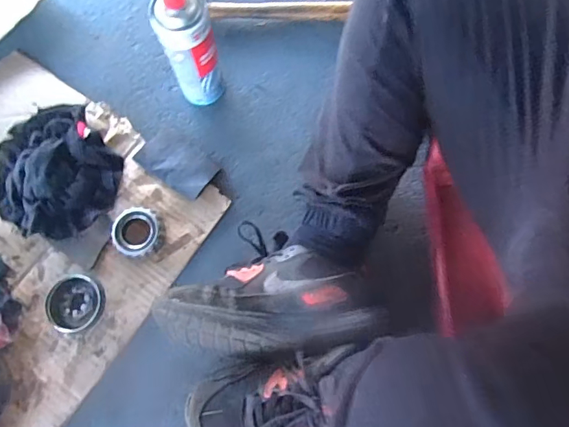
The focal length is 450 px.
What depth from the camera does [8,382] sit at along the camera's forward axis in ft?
1.916

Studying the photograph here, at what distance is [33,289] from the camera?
0.602 meters

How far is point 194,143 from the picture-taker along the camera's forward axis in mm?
654

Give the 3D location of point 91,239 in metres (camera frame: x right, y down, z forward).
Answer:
(-0.264, 0.034, 0.615)

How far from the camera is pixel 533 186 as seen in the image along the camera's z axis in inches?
16.09

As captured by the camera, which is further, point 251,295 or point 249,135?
point 249,135

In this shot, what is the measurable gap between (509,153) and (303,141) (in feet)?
0.957

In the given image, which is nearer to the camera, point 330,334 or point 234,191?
point 330,334

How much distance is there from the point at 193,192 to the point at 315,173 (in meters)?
0.177

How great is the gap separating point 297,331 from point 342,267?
88mm

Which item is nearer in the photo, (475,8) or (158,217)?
(475,8)

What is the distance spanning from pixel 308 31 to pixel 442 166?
29.8cm

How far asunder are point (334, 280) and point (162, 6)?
0.365 meters

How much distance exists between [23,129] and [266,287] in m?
0.426

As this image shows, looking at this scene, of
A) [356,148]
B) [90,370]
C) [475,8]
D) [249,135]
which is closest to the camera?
[475,8]

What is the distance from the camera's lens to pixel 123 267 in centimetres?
61.3

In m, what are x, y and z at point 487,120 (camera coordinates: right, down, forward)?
(0.209, -0.097, 0.463)

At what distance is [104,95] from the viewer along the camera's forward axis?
67.0cm

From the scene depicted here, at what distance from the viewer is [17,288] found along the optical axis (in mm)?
603

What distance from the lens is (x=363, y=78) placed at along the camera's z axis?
18.78 inches

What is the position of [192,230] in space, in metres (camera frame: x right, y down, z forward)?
(-0.129, 0.021, 0.626)

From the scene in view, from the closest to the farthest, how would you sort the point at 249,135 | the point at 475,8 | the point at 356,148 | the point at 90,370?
the point at 475,8 → the point at 356,148 → the point at 90,370 → the point at 249,135

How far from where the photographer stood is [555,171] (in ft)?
1.284
